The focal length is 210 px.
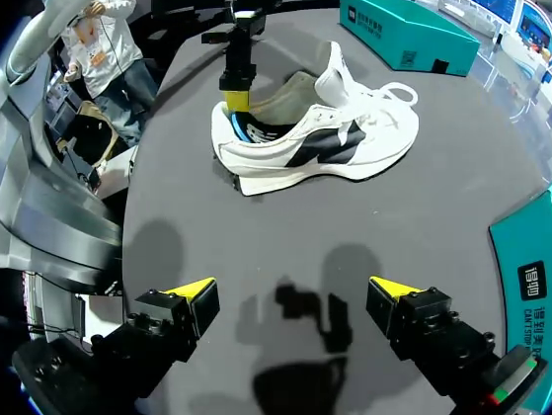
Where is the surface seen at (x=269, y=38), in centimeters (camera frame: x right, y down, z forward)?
(-3.3, -53.0, 49.9)

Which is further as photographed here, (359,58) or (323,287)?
(359,58)

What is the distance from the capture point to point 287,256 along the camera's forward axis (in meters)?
0.252

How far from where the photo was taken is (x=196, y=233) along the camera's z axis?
0.286 m

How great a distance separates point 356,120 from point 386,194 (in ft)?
0.369

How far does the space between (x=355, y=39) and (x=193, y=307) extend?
70.4 cm

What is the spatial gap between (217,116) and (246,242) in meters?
0.159

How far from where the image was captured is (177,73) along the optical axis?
1.661 ft

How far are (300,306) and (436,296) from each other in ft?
0.612

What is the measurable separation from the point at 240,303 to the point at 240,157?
0.175 m

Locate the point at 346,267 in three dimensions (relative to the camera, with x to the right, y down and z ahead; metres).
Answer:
(0.083, 0.072, 0.234)

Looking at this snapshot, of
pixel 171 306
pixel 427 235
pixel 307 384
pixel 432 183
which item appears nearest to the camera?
pixel 171 306

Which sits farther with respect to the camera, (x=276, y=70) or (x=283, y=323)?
(x=276, y=70)

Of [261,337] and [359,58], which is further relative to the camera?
[359,58]

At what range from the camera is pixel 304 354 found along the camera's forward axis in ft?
0.663

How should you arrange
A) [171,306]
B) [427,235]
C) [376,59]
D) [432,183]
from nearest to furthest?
[171,306]
[427,235]
[432,183]
[376,59]

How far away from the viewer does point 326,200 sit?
0.270 m

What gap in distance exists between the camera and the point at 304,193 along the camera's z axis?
0.917ft

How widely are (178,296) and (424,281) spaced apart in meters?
0.267

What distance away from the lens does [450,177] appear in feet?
0.803

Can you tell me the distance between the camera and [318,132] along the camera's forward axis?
0.663ft

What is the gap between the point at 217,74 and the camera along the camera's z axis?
444mm

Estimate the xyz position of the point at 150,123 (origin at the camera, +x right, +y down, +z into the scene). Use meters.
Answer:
(-0.314, -0.206, 0.421)
